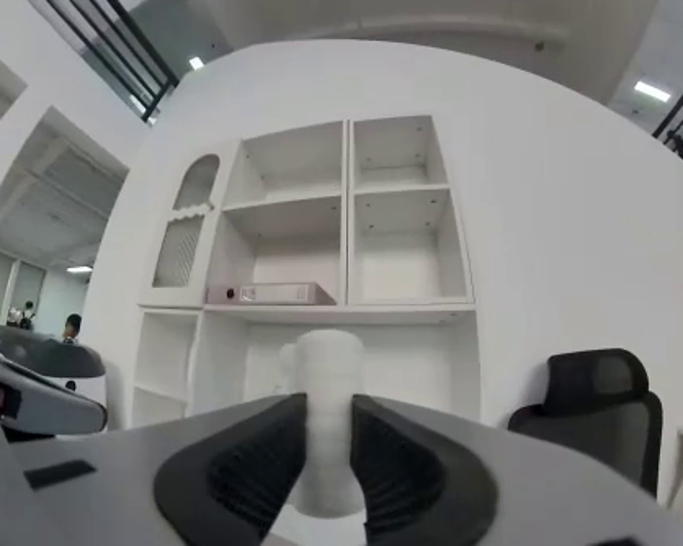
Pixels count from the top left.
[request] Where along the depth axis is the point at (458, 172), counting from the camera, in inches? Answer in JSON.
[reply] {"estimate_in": 35.3}
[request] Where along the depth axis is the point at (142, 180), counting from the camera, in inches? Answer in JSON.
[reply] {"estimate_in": 52.2}
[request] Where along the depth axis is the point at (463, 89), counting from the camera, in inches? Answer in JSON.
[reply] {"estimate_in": 42.0}
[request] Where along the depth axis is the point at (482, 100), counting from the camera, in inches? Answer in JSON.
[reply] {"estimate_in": 40.2}
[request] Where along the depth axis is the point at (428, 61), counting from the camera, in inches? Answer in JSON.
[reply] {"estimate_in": 47.3}
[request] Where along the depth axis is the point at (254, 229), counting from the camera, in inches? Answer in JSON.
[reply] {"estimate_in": 34.5}
